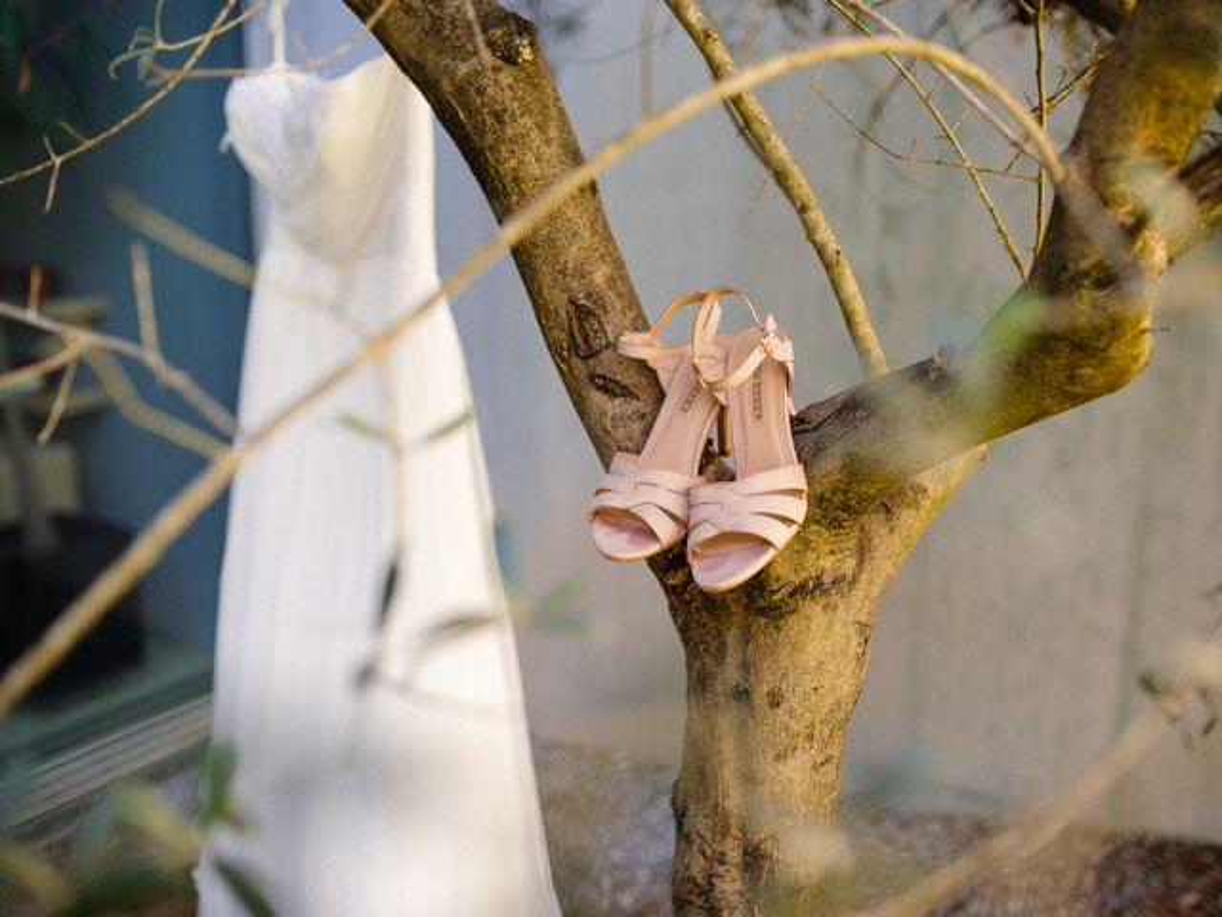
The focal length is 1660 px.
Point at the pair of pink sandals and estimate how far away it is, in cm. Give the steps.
Location: (678, 447)
Edges: (697, 581), (736, 291)
Span in the image = √((736 − 697)² + (581 − 291)²) = 293 px
Physical span ≈ 22.2 cm
Distance from the camera = focal length × physical span ÷ span in the image = 1660 × 22.2 ÷ 293 = 125.8 cm
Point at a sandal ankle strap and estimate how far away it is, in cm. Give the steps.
Location: (655, 344)
Edges: (632, 358), (718, 306)
Span in the image = √((718 − 632)² + (358 − 306)²) = 100 px
Physical span ≈ 7.6 cm
Distance from the camera = focal length × physical span ÷ span in the image = 1660 × 7.6 ÷ 100 = 126.2 cm
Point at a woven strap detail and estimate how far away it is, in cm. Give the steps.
Location: (749, 507)
Edges: (688, 522), (804, 493)
Span in the image = √((804 − 688)² + (522 − 493)²) = 120 px
Physical span ≈ 8.7 cm
Distance from the camera = focal length × physical span ÷ span in the image = 1660 × 8.7 ÷ 120 = 120.3 cm
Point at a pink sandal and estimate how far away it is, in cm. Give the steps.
Location: (757, 451)
Edges: (737, 585), (753, 306)
Span in the image = √((753 − 737)² + (585 − 306)²) = 279 px
Physical span ≈ 20.7 cm
Distance from the camera = focal length × physical span ÷ span in the image = 1660 × 20.7 ÷ 279 = 123.2 cm
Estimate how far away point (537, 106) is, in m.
1.247
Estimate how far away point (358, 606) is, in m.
1.681
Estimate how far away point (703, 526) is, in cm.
122.1
